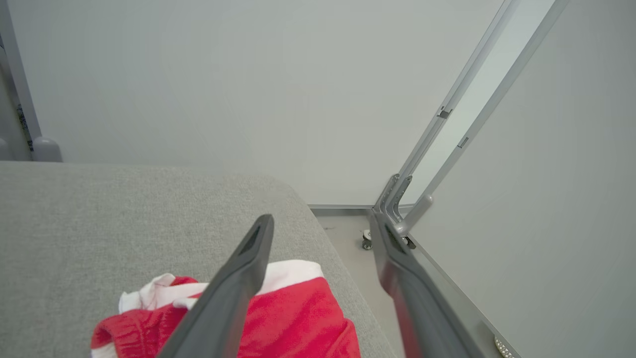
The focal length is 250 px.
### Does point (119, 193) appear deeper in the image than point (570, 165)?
no

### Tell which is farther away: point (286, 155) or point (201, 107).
point (286, 155)

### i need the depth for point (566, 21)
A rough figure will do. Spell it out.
twenty-one inches

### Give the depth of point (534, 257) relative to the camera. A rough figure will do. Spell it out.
twenty-two inches

